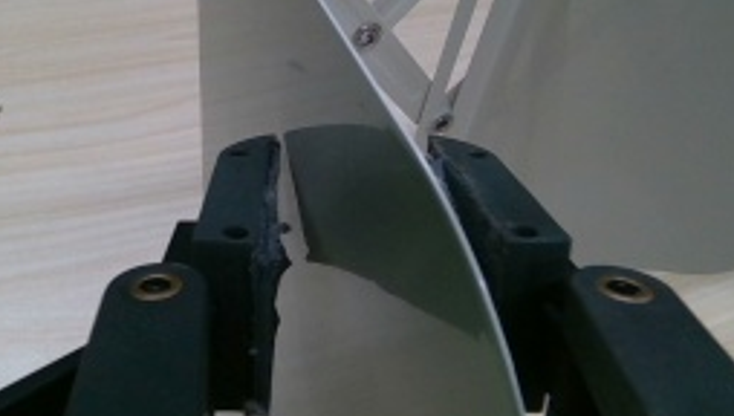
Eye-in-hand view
What distance is the spot at (521, 319) from the camera at? [centimeters] Just the number. -> 8
What is the direct line distance between the spot at (674, 39) and the spot at (171, 99)? [centimeters] Just the number. -> 22
The spot at (316, 56) is how far from the camera? [centimeters] Just the number. -> 9
Depth check: which is nearer the camera, the spot at (171, 99) or the spot at (10, 374)? -> spot at (10, 374)
